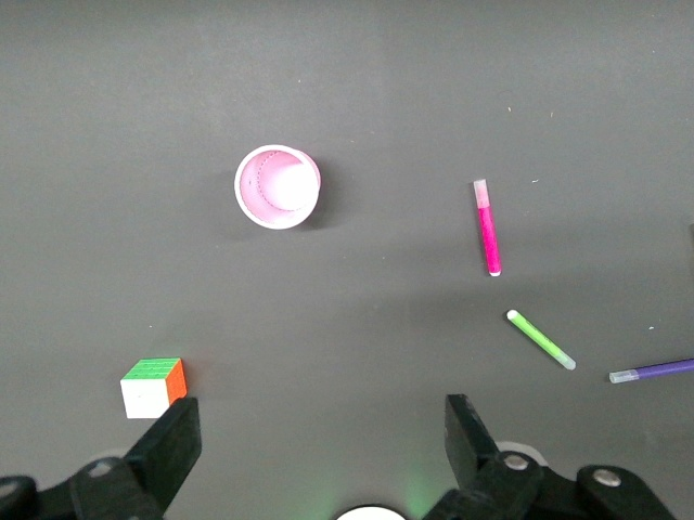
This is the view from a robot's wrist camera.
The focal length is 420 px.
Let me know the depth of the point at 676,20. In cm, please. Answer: The camera is 50 centimeters from the point at 676,20.
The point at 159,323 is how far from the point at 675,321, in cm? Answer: About 74 centimeters apart.
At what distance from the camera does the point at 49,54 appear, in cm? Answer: It's about 50 centimeters away.
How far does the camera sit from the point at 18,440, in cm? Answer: It's 65 centimeters away.
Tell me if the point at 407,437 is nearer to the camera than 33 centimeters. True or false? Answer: False
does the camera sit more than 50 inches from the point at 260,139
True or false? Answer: False
